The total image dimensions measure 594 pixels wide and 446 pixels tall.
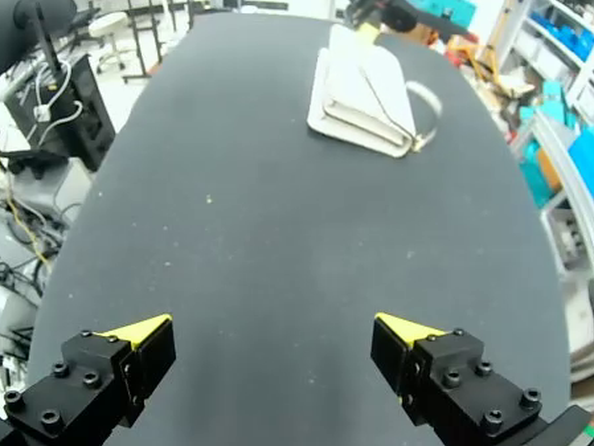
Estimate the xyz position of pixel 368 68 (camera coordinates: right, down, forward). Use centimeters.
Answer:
(10.2, -21.1, 33.6)

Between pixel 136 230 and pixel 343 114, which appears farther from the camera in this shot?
pixel 343 114

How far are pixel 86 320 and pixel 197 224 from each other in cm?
14.9

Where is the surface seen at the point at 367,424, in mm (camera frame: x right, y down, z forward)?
(65, 174, 193)

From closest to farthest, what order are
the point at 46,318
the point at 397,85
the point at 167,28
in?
the point at 46,318, the point at 397,85, the point at 167,28

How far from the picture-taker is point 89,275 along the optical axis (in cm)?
21.7

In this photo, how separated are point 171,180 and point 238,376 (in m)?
0.21

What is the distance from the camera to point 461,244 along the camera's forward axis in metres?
0.30

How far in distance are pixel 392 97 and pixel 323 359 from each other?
0.32m

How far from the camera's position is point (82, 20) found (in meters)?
1.64

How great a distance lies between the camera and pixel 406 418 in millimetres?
197

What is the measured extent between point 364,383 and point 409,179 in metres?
0.25

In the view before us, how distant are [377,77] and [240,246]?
286 mm

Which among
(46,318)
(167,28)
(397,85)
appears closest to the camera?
(46,318)

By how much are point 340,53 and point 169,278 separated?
13.69 inches

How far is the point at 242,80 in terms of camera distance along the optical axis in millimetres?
403

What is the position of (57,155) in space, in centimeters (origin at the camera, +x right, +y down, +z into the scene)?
(-88.2, -24.8, 73.8)

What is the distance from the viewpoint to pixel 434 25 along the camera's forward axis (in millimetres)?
1038

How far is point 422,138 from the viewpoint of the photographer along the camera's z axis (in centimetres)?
39.2

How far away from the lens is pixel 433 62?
22.95 inches

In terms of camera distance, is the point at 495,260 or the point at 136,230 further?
the point at 495,260

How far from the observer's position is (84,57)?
827 millimetres

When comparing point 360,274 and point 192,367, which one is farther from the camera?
point 360,274
